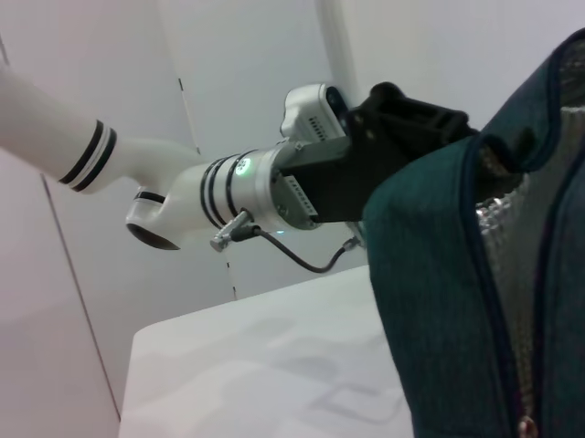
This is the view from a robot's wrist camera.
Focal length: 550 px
less depth (the surface at (247,399) vs the surface at (353,137))	The surface at (353,137).
the surface at (6,235) depth (from camera)	1.411 metres.
which farther the surface at (386,356) vs the surface at (345,406)	The surface at (386,356).
